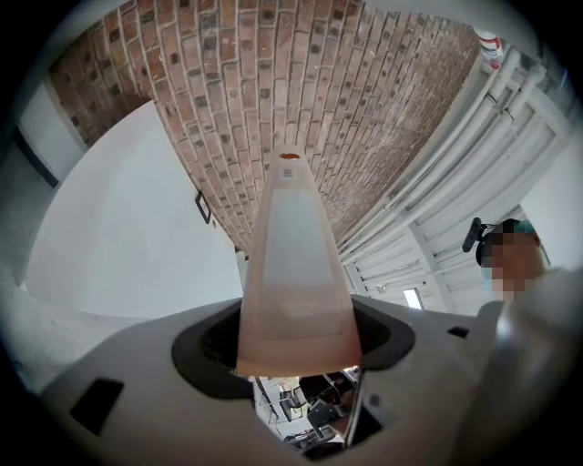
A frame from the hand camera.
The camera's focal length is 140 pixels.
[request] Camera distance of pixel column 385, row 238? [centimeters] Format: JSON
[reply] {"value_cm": 169.1}
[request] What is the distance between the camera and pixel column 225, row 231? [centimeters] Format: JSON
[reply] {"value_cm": 112.5}
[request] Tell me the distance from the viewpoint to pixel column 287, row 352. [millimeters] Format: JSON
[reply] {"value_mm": 62}
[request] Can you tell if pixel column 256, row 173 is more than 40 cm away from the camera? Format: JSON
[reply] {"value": true}
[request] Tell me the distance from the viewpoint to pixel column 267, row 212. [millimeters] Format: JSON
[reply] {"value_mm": 122}
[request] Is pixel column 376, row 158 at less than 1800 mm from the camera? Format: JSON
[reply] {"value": true}
